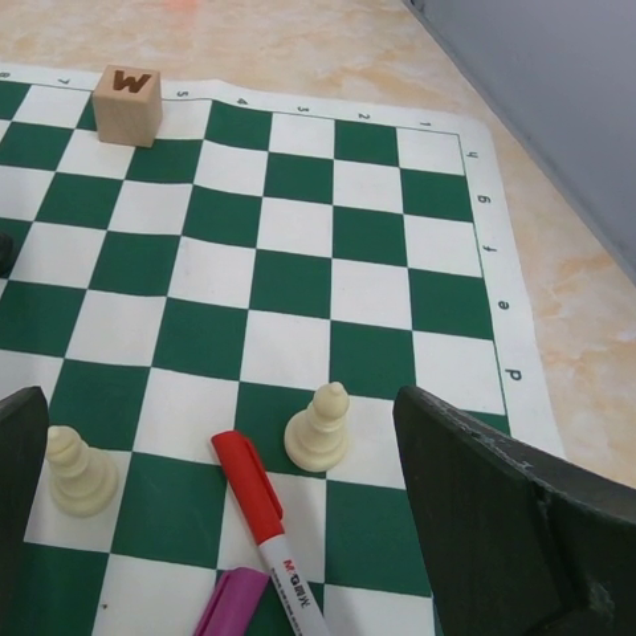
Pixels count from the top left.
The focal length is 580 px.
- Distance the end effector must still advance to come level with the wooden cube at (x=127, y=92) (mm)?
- approx. 205 millimeters
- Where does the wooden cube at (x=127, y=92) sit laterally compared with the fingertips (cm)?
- 5.4 centimeters left
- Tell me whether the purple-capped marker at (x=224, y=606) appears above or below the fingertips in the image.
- below
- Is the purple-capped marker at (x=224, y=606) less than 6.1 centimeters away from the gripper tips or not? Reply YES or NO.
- NO
